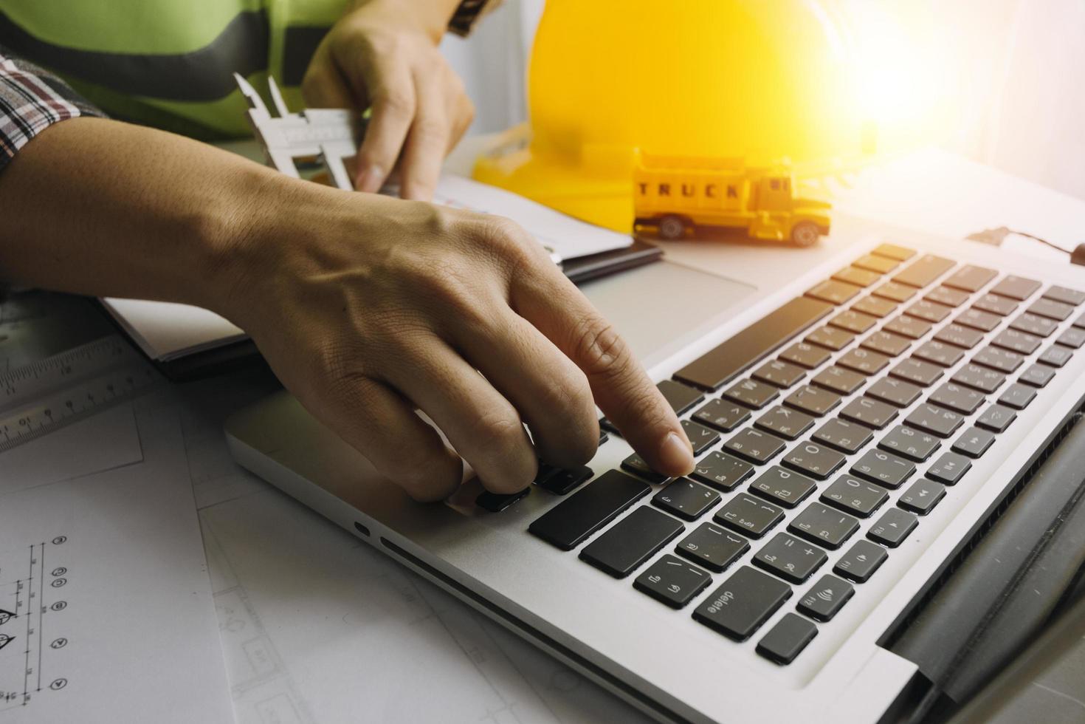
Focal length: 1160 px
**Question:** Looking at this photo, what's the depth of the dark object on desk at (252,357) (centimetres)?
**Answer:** 58.4

